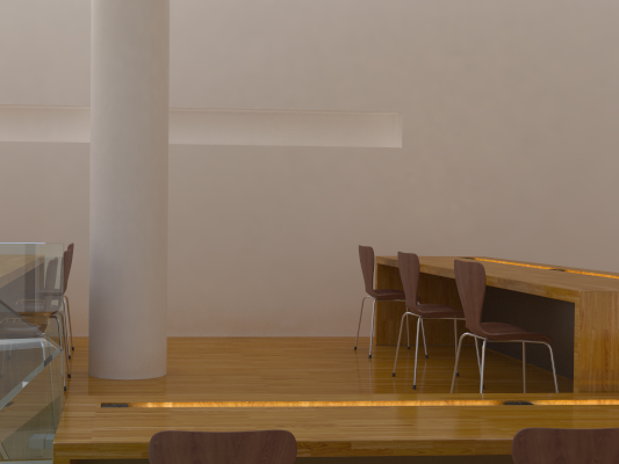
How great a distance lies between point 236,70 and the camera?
7.37m

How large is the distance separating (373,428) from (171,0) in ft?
15.8

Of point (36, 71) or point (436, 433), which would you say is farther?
point (36, 71)

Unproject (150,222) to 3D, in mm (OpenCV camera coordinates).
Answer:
(-847, -53, 5434)

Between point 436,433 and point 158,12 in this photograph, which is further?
point 158,12

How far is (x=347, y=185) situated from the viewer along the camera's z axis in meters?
7.53

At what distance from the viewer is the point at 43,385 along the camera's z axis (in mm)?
3147

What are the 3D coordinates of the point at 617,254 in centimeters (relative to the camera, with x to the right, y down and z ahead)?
(227, 17, 790)

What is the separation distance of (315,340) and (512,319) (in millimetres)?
1421

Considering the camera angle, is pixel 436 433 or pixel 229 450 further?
pixel 436 433

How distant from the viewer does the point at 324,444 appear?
300cm

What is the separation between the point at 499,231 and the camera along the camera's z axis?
774cm

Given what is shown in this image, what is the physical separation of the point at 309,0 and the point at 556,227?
248cm

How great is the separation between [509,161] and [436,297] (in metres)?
1.29

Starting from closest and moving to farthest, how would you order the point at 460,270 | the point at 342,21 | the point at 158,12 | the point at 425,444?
1. the point at 425,444
2. the point at 460,270
3. the point at 158,12
4. the point at 342,21

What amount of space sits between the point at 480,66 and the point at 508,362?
7.84ft

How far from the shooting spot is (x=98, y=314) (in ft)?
17.8

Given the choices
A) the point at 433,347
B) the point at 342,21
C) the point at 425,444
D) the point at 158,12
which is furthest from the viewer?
the point at 342,21

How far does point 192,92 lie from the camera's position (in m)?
7.32

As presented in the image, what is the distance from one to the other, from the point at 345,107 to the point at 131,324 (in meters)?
2.80

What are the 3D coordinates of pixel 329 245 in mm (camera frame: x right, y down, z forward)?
(139, 97, 7514)

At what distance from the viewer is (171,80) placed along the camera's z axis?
23.9ft

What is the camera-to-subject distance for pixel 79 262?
720cm
